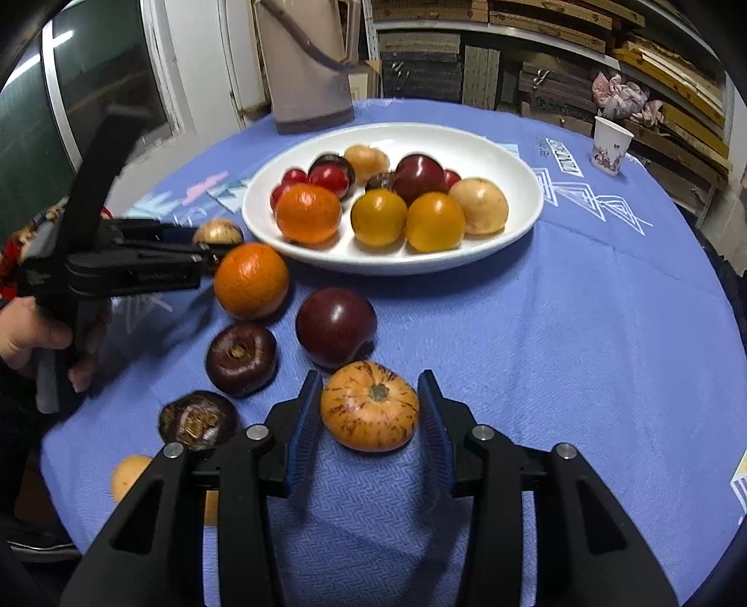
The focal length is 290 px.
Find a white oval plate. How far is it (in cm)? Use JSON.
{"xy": [514, 164], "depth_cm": 22.5}
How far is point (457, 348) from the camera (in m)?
0.148
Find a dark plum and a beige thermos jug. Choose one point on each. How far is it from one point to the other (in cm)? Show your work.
Dark plum: pixel (336, 327), depth ≈ 12.9 cm
Beige thermos jug: pixel (308, 66), depth ≈ 34.4 cm
Offset in the image plane ≈ 42.0 cm
Depth offset = 34.4 − 12.9 = 21.5 cm
Total distance = √(offset in the image plane² + depth offset²) = √(42.0² + 21.5²) = 47.2 cm
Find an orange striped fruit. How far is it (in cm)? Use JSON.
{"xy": [370, 405], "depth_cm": 10.2}
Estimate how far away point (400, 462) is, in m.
0.113
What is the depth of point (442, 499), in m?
0.100
